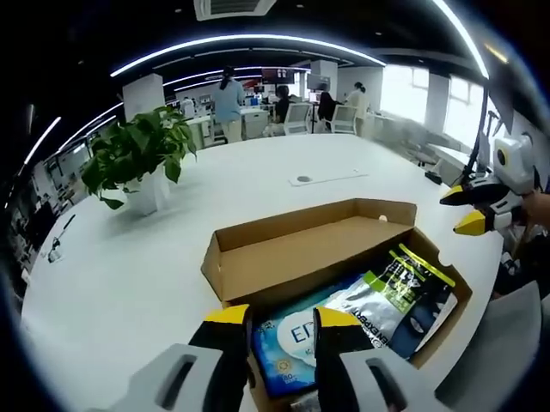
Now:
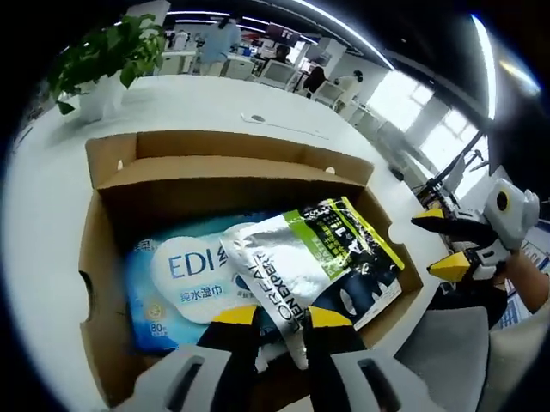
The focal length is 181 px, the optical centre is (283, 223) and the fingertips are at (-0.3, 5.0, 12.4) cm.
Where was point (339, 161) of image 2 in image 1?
[388, 208]
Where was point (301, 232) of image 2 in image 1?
[377, 286]
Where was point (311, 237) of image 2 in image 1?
[384, 287]
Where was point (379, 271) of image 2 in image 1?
[436, 294]
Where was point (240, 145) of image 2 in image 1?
[303, 220]
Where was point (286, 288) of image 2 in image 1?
[375, 328]
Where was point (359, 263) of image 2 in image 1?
[420, 294]
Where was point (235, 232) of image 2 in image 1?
[333, 300]
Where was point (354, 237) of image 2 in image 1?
[414, 275]
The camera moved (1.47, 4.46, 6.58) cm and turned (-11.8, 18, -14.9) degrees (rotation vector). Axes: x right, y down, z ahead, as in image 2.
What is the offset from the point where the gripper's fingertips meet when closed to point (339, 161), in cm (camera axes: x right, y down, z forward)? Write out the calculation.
Same point in image 1: (388, 208)
Lens distortion: too large to triangulate
Depth ~ 26.8 cm
Right of the camera ~ 8.9 cm
Down from the camera ~ -10.0 cm
Offset = (right, down, depth) - fingertips = (8.9, -10.0, 26.8) - (-0.3, 5.0, 12.4) = (9.2, -15.0, 14.4) cm
If I closed now, would that point be between the fingertips? no
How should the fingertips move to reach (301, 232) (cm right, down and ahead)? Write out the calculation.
Same point in image 1: (377, 286)
Lens distortion: too large to triangulate
Depth ~ 16.3 cm
Right of the camera = (x - centre x) * depth / focal length = (301 - 283) * 16.3 / 181 = 1.6 cm
Down from the camera = (y - centre y) * depth / focal length = (232 - 223) * 16.3 / 181 = 0.8 cm
Offset = (right, down, depth) - fingertips = (1.6, 0.8, 16.3) - (-0.3, 5.0, 12.4) = (1.9, -4.2, 3.9) cm
If I closed now, would that point be between the fingertips? no
